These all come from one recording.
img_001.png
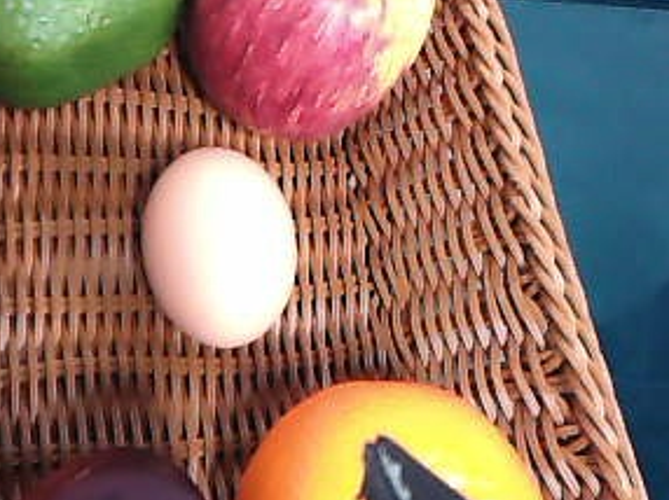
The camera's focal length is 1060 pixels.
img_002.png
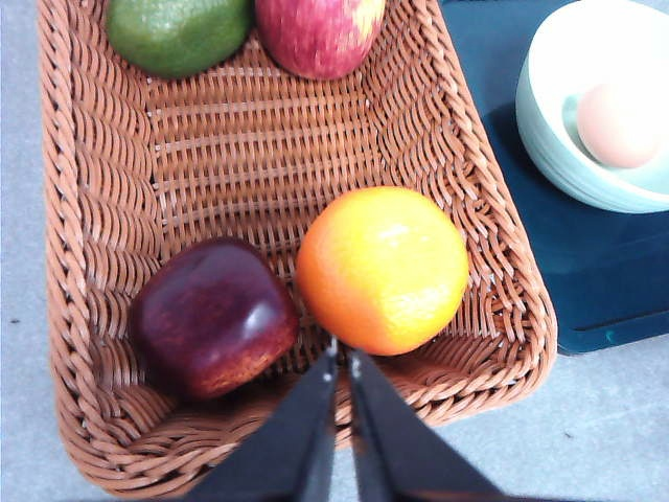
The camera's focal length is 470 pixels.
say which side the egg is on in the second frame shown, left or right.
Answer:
Right.
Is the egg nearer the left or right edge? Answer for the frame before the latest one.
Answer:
Left.
